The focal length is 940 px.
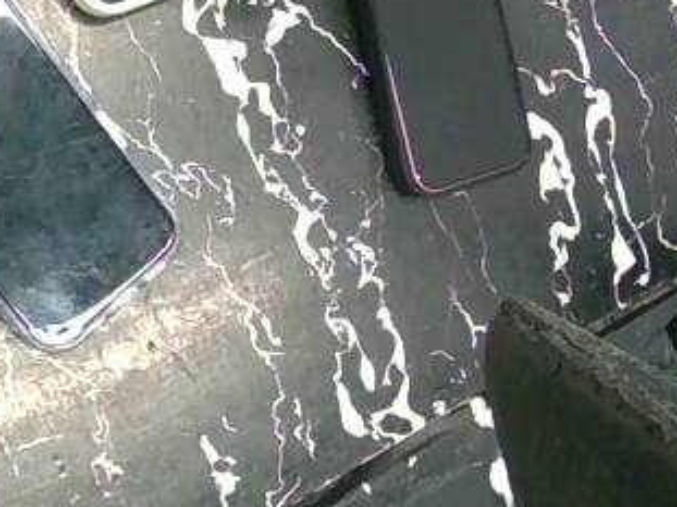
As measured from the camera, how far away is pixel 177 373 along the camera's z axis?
37.1cm

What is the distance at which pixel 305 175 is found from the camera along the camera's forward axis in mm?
403

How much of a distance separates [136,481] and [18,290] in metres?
0.090

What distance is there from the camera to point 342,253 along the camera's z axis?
0.413 m

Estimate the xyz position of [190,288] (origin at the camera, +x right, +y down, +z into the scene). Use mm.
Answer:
(-60, 14, 374)

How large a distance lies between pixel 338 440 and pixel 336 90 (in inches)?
5.95

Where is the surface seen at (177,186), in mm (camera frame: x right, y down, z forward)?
(-65, -27, 371)

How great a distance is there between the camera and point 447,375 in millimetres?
444

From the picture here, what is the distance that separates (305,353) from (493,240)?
4.45 inches

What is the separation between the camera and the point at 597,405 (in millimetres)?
111

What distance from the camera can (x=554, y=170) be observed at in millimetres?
479

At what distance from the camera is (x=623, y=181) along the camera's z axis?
1.655ft

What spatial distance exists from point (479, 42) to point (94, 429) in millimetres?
249

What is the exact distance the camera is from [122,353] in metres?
0.359

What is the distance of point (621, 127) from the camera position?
50.3 cm

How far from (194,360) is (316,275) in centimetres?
6.6

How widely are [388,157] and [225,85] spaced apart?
0.275ft

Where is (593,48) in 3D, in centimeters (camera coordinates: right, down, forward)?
(12.7, -10.4, 49.3)
